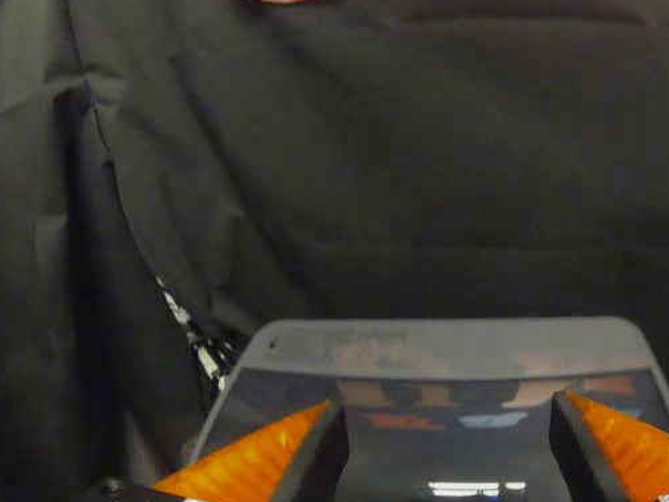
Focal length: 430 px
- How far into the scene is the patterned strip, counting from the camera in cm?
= 90.8
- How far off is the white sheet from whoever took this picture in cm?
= can't see any white sheet
